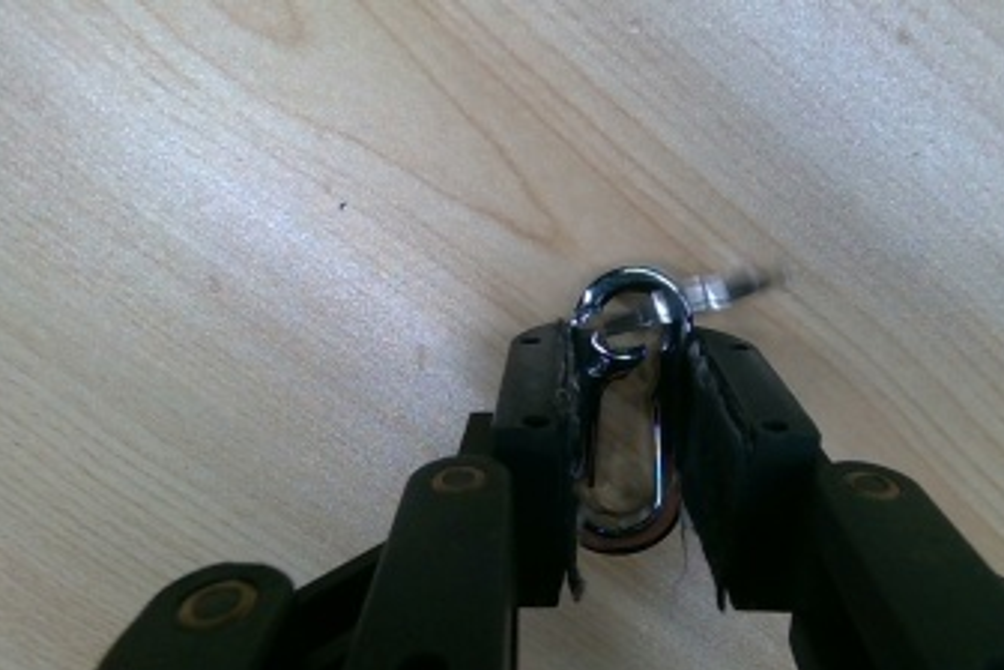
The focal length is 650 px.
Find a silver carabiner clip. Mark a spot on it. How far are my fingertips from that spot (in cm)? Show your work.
Where the fingertips would meet: pixel (626, 408), depth ≈ 11.2 cm
Silver carabiner clip: pixel (617, 530), depth ≈ 9.8 cm
Ahead = object depth − fingertip depth = 9.8 − 11.2 = -1.4 cm
Right of the fingertips ≈ -0.3 cm
Down from the fingertips ≈ 1.7 cm
Straight-line distance = √(ahead² + right² + down²) = √((-1.4)² + (-0.3)² + 1.7²) = 2.2 cm
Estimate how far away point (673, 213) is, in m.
0.10
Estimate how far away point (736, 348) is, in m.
0.09
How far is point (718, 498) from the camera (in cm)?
7.8
